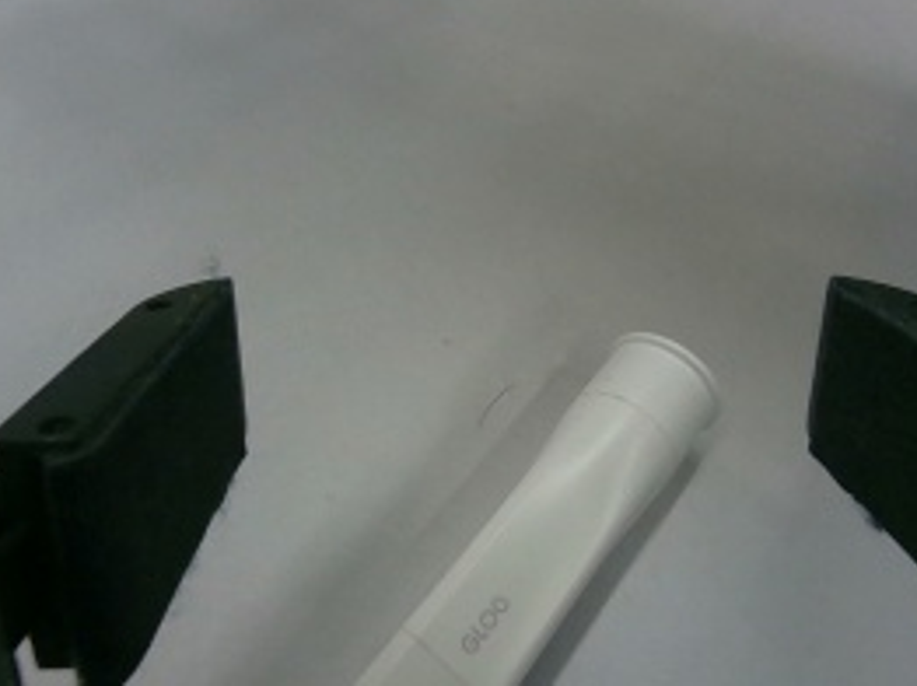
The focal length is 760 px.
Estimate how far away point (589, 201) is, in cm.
21.9
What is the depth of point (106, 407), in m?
0.07
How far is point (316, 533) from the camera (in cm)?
14.5
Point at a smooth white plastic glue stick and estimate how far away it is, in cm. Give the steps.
Pixel: (477, 631)
Opposite edges: (504, 503), (593, 571)
Apparent size = √((593 - 504)² + (571 - 503)²) = 112 px
Physical size ≈ 1.9 cm
Distance = focal length × physical size / apparent size = 760 × 1.9 / 112 = 12.9 cm
